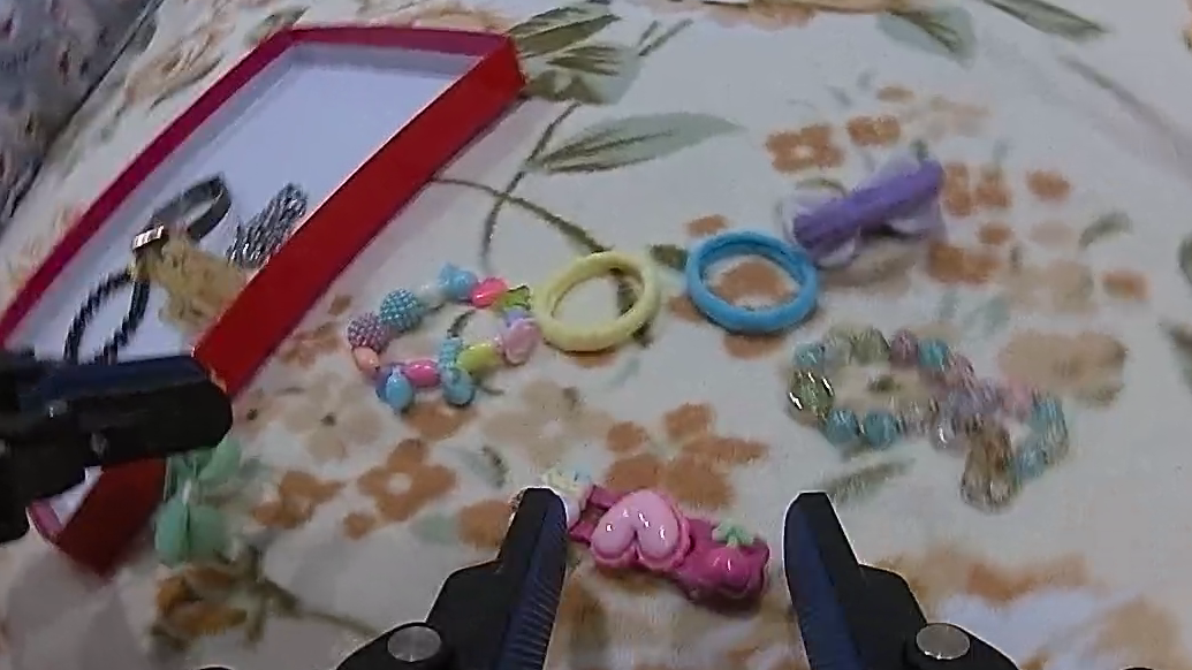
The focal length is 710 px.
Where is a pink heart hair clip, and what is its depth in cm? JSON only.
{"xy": [629, 531], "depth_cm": 15.0}
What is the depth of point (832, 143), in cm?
24.1
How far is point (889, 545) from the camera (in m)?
0.144
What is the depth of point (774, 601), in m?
0.141
